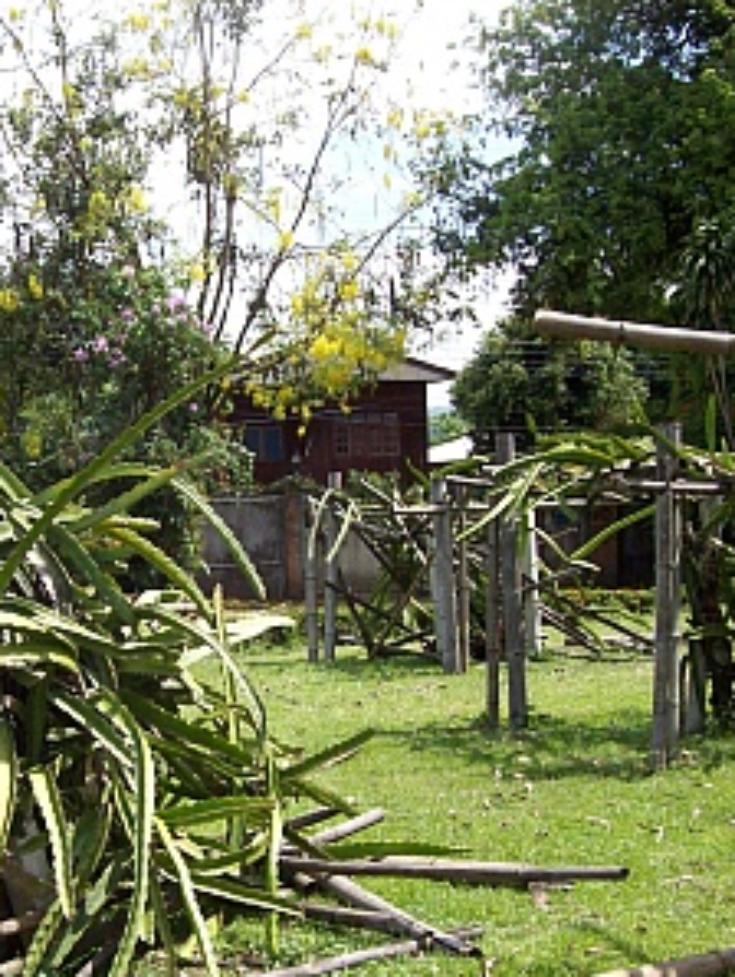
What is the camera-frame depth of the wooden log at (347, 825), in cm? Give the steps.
Opposite edges: (310, 843), (385, 812)
Real span across the view ≈ 33.0 cm
Span in pixels = sqrt((385 - 310)^2 + (843 - 812)^2) = 81 px
Focal length ≈ 1600 px
Distance = focal length * real span / span in pixels = 1600 * 33.0 / 81 = 651.9 cm
